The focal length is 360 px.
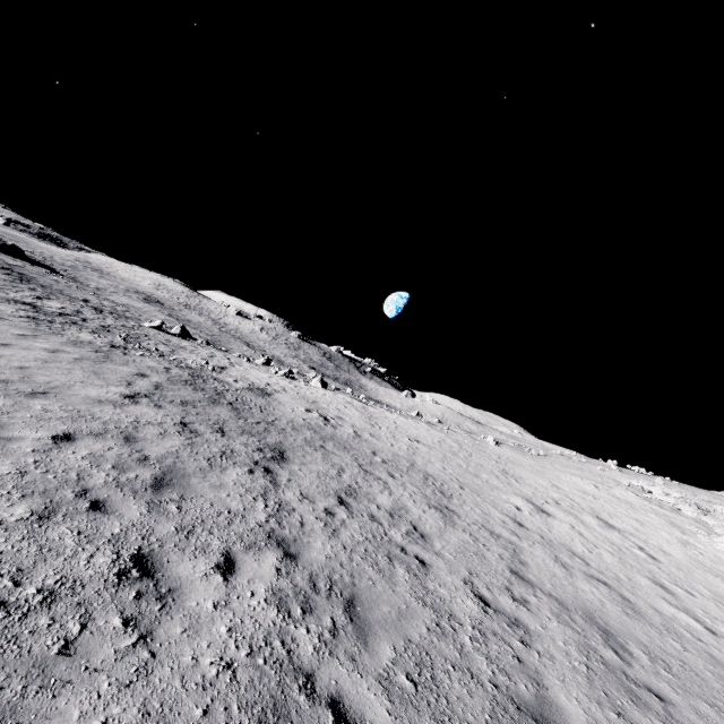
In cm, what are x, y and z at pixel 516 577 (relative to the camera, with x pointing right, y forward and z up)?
(351, 822, -489)

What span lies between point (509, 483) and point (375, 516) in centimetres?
1061

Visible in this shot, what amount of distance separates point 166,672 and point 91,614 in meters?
0.97

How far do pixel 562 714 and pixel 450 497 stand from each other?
780 centimetres

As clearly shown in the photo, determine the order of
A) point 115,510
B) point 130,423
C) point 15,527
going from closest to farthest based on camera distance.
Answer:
point 15,527 → point 115,510 → point 130,423

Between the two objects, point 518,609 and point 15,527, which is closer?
point 15,527

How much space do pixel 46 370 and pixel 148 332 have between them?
79.1 ft

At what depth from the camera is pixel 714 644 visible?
829 cm

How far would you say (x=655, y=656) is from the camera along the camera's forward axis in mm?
7012

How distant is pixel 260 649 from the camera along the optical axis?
12.9 ft

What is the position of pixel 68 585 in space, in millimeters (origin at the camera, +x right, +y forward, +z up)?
(-3047, 3758, -2319)

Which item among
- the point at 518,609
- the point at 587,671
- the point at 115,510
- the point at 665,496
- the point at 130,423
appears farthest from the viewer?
the point at 665,496

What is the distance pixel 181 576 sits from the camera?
14.8 ft

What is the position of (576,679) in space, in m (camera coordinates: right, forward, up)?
(3.26, 5.51, -4.83)

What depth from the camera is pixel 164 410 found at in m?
10.3

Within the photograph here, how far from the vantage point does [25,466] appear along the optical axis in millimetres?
5344

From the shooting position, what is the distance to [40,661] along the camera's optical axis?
2994 millimetres

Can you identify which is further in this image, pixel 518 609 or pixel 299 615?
pixel 518 609

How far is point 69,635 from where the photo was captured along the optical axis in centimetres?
329

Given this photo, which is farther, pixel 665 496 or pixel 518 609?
pixel 665 496

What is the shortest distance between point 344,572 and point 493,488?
1143 cm

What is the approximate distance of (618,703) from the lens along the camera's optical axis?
17.5ft

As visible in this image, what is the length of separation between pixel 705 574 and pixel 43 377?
21120mm
